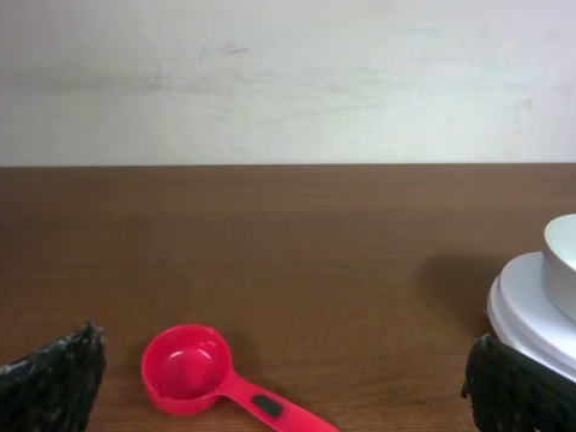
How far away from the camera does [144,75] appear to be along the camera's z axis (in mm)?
559

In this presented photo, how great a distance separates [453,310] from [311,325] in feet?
0.426

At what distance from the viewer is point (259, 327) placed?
32.8 centimetres

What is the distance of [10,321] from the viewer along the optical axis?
332 mm

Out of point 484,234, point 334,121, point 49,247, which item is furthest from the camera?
point 334,121

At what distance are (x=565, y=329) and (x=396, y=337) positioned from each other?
12.0cm

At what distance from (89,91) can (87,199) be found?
167 mm

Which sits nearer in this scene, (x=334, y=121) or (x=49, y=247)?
(x=49, y=247)

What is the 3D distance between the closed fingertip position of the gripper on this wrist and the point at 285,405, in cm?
17.7

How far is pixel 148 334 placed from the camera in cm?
32.1

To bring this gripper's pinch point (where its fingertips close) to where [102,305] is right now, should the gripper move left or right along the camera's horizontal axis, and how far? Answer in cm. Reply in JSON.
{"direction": "left", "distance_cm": 16.6}

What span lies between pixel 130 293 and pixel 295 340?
6.39 inches

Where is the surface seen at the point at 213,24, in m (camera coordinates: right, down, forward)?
(-0.102, -0.261, 0.530)

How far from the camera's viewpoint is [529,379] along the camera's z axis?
7.5cm

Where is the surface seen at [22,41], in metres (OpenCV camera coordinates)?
(-0.363, -0.238, 0.531)

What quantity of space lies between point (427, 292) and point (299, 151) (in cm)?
33.0

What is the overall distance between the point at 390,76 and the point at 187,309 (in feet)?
1.427

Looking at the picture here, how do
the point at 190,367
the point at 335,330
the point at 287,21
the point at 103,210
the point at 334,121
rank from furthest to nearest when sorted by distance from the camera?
the point at 334,121, the point at 287,21, the point at 103,210, the point at 335,330, the point at 190,367

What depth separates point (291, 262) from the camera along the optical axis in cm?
40.7

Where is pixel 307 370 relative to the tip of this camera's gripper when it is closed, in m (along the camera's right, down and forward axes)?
(0.015, 0.082, 0.196)

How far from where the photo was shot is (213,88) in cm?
57.1

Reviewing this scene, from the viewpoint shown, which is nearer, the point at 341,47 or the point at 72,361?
the point at 72,361

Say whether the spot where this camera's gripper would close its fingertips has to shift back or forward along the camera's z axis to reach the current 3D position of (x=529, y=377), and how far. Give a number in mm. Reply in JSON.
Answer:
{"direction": "back", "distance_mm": 21}

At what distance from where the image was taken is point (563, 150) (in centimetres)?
63.3

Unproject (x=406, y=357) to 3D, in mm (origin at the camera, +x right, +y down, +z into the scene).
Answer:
(92, 110, 302)

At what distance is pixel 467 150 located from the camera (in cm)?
62.9

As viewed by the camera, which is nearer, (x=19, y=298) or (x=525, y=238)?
(x=19, y=298)
